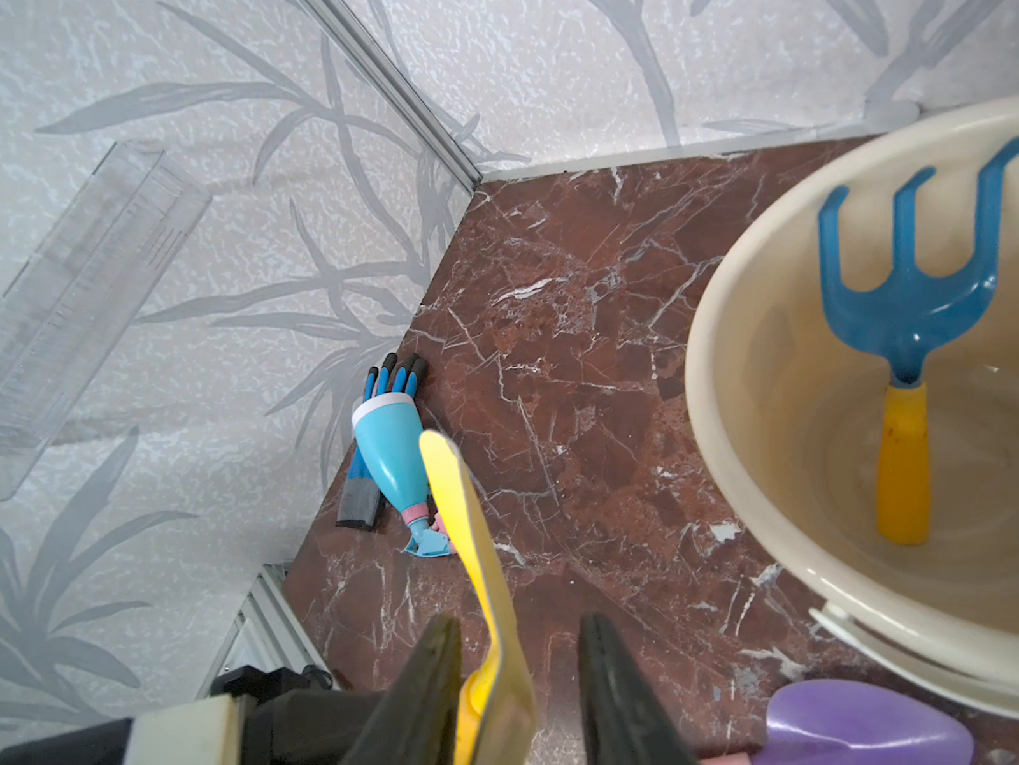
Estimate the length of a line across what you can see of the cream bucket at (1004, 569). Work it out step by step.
Real span ≈ 22.0 cm
Opposite edges: (913, 125), (913, 681)
Apparent span = 681 − 125 = 556 px
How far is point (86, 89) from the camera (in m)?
0.46
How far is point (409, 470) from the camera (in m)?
0.53
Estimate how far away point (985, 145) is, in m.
0.19
